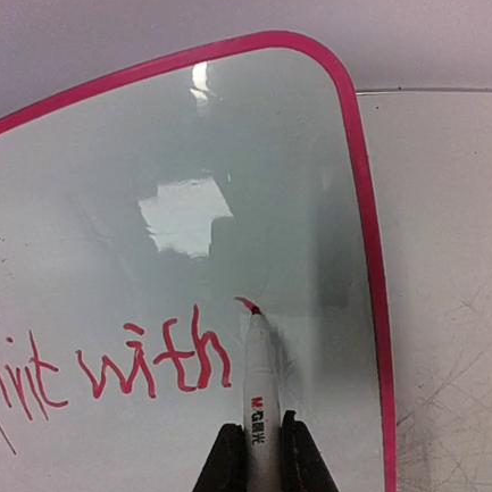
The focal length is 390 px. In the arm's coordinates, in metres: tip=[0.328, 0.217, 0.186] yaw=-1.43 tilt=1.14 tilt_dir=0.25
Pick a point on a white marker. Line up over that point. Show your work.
White marker: at (261, 384)
Spot straight below the gripper: (270, 438)
Error right in the image ≈ -0.002 m
Error up in the image ≈ 0.014 m
Image right, in the arm's axes = (cos(yaw), sin(yaw)) = (cos(-1.43), sin(-1.43)) = (0.140, -0.990)
Image up, in the arm's axes = (-sin(yaw), cos(yaw)) = (0.990, 0.140)
Move = error right · image right + error up · image up = -0.002 · (0.140, -0.990) + 0.014 · (0.990, 0.140) = (0.014, 0.004) m
New position = tip + move = (0.328, 0.217) + (0.014, 0.004) = (0.342, 0.221) m
Distance to move = √(0.014² + 0.004²) = 0.015 m
Lined up already (within 0.02 m)? 0.015 < 0.02, so yes
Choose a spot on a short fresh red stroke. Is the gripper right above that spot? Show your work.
Short fresh red stroke: at (246, 302)
Spot straight below the gripper: (270, 438)
Error right in the image ≈ -0.013 m
Error up in the image ≈ 0.054 m
Image right, in the arm's axes = (cos(yaw), sin(yaw)) = (cos(-1.43), sin(-1.43)) = (0.140, -0.990)
Image up, in the arm's axes = (-sin(yaw), cos(yaw)) = (0.990, 0.140)
Move = error right · image right + error up · image up = -0.013 · (0.140, -0.990) + 0.054 · (0.990, 0.140) = (0.052, 0.020) m
New position = tip + move = (0.328, 0.217) + (0.052, 0.020) = (0.380, 0.237) m
Distance to move = √(0.052² + 0.020²) = 0.056 m
Lined up (within 0.02 m)? 0.056 ≥ 0.02, so no
